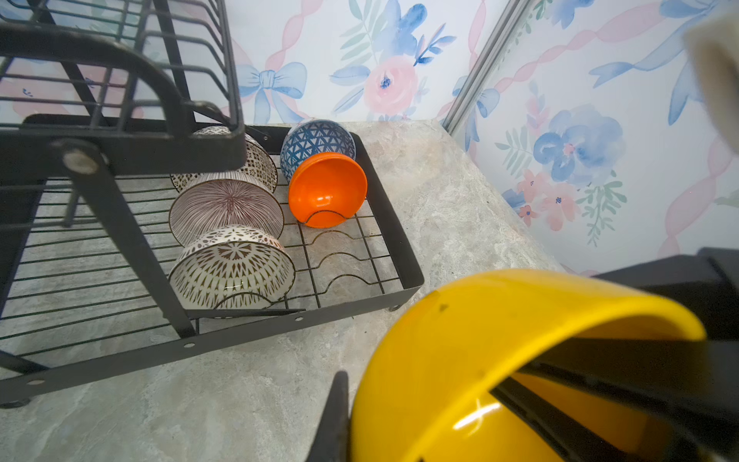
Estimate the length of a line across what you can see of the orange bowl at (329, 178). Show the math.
Physical span ≈ 11.0 cm
Opposite edges: (289, 190), (366, 190)
Span in pixels = 366 - 289 = 77 px
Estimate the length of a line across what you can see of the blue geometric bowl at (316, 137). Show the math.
Physical span ≈ 10.6 cm
Opposite edges: (280, 158), (349, 133)
Span in pixels = sqrt((349 - 280)^2 + (158 - 133)^2) = 73 px
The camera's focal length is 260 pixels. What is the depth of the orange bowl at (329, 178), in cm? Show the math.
Depth = focal length * physical span / span in pixels = 260 * 11.0 / 77 = 37.1 cm
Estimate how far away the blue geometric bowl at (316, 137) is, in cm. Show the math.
Depth = focal length * physical span / span in pixels = 260 * 10.6 / 73 = 37.8 cm
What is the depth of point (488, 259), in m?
0.482
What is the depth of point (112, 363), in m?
0.211
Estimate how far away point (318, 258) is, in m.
0.372
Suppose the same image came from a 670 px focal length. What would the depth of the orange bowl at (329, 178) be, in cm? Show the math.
Depth = focal length * physical span / span in pixels = 670 * 11.0 / 77 = 95.7 cm
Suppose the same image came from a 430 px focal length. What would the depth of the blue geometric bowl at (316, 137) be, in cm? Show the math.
Depth = focal length * physical span / span in pixels = 430 * 10.6 / 73 = 62.4 cm
